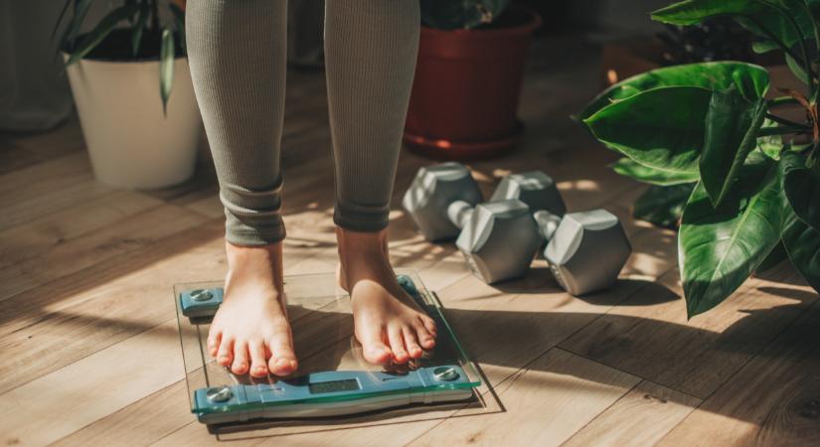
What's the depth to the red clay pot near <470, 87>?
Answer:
2.052 m
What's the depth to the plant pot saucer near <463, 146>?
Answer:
2.063 m
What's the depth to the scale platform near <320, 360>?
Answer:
1.491 m
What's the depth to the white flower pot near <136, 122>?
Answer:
1.888 m
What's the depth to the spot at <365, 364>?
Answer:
1.478 m
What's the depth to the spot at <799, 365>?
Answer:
1.541 m
